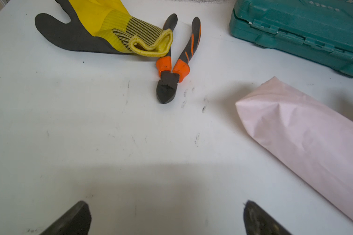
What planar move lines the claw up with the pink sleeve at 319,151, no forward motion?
Before approaching the pink sleeve at 319,151, the arm must first move 12.1 centimetres right and 1.2 centimetres up.

